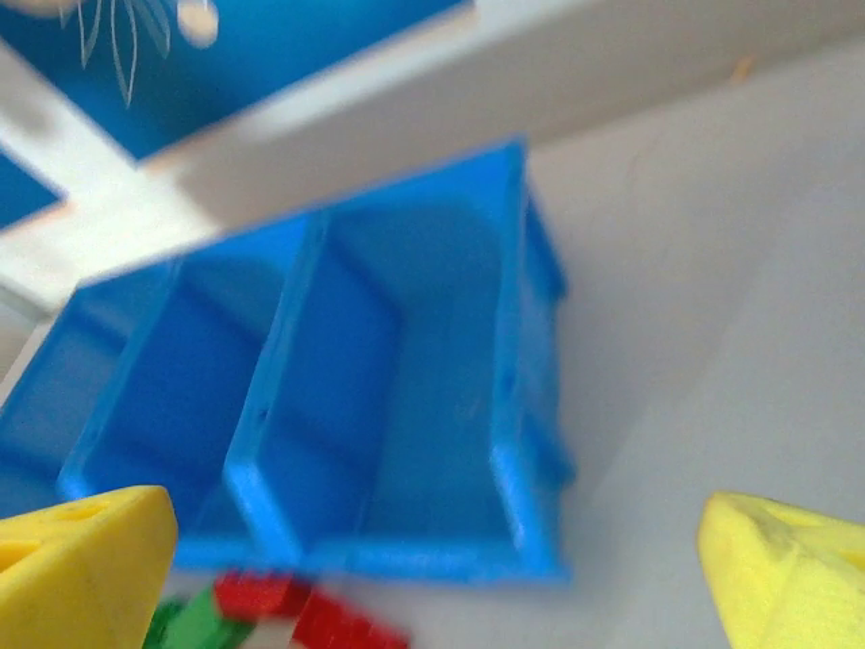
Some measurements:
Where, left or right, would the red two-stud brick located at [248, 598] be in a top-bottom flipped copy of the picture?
left

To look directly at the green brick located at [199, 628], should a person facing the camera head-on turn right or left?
right

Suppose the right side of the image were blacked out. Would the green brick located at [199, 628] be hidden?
no

